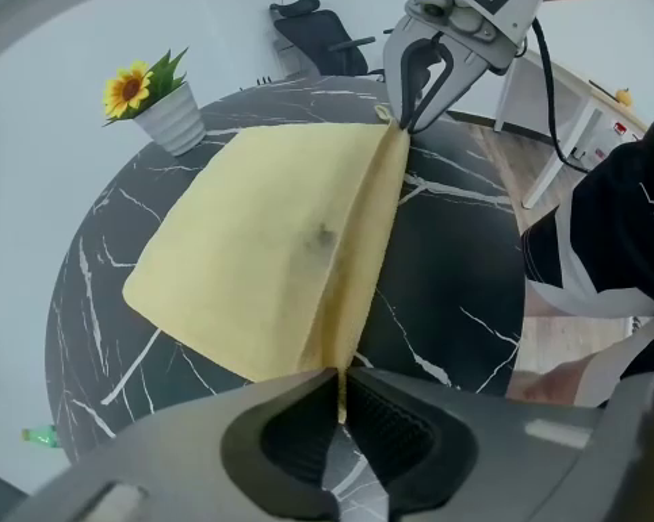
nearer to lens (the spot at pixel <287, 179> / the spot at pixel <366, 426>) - The spot at pixel <366, 426>
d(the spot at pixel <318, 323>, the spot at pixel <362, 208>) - 9.5 cm
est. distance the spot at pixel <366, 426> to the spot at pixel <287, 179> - 20.9 cm
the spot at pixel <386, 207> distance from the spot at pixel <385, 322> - 9.1 cm
